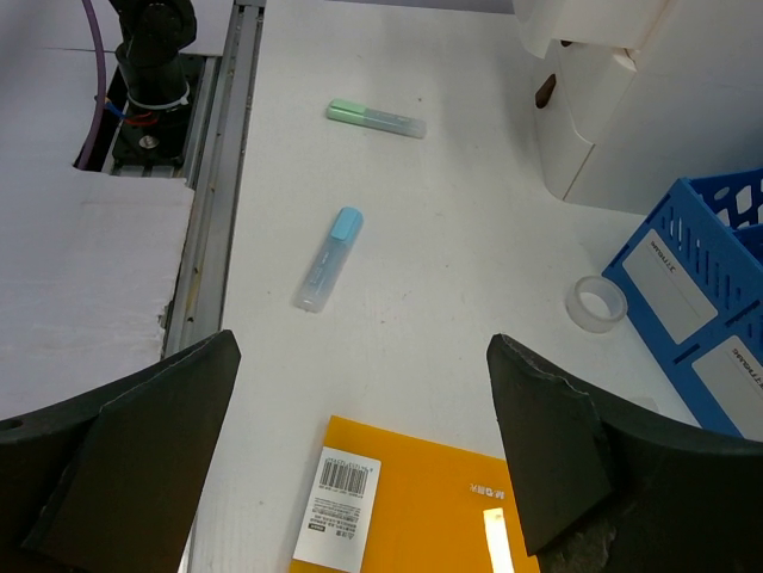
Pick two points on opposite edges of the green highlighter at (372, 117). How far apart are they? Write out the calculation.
Real span ≈ 11.6 cm
Endpoints: (328, 107), (425, 129)
Span in pixels = √((425 − 328)² + (129 − 107)²) = 99 px
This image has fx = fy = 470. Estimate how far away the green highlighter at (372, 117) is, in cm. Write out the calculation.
Depth = focal length × real span ÷ span in pixels = 470 × 11.6 ÷ 99 = 55.1 cm
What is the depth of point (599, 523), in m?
0.077
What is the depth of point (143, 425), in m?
0.092
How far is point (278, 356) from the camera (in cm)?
37.4
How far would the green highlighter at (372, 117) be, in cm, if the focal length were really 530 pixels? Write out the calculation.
Depth = focal length × real span ÷ span in pixels = 530 × 11.6 ÷ 99 = 62.1 cm
